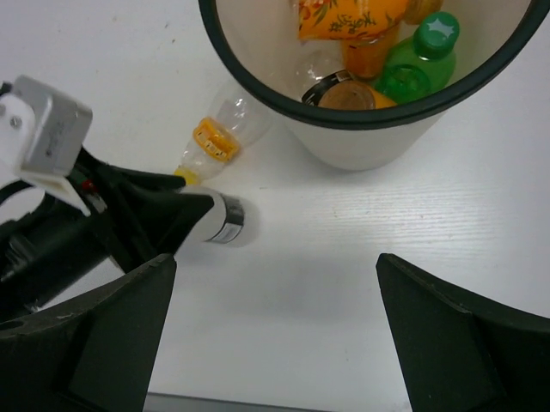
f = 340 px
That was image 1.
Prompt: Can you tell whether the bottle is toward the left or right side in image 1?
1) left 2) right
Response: 2)

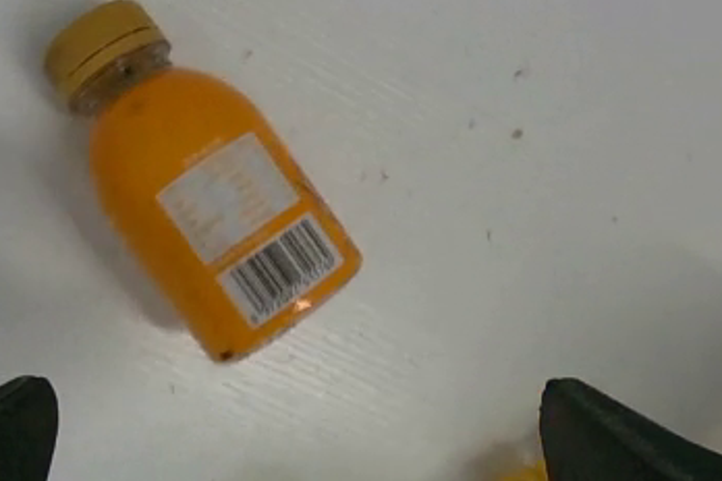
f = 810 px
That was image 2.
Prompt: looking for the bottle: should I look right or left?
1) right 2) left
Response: 2)

